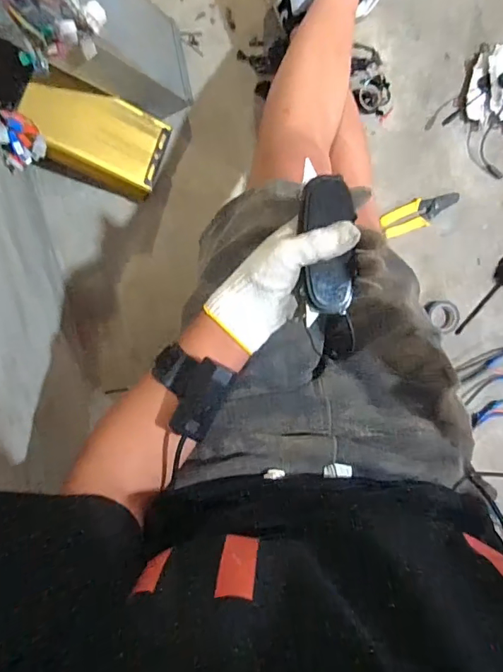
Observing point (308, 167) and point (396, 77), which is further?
point (396, 77)

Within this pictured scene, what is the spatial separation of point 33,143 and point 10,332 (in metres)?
0.30

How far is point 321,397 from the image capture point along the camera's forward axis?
43.4 centimetres

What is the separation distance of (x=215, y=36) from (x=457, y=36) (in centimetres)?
44.9

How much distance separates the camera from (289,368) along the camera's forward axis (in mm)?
458

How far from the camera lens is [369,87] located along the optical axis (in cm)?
81.5

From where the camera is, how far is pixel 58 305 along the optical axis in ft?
2.34

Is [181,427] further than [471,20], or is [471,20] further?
[471,20]

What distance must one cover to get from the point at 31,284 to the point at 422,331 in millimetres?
508

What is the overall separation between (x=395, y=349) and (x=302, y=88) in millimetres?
354

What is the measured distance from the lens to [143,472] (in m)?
0.41

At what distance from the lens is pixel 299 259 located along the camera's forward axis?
396 mm

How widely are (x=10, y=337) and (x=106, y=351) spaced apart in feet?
0.77

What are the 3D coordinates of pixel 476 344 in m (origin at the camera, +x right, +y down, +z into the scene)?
(0.439, 0.016, 0.873)

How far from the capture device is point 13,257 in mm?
569

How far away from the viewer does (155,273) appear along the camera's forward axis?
0.78 m

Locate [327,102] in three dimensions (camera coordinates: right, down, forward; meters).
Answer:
(0.103, -0.315, 0.604)

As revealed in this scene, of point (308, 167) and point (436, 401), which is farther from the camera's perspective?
point (436, 401)

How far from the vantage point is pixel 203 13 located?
2.564 ft

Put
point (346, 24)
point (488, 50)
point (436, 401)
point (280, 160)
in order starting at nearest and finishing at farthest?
point (436, 401)
point (280, 160)
point (346, 24)
point (488, 50)

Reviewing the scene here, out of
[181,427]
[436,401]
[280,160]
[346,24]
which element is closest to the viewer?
[181,427]

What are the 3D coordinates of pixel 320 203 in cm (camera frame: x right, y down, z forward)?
(6.6, -12.6, 42.5)

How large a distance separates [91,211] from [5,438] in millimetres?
460
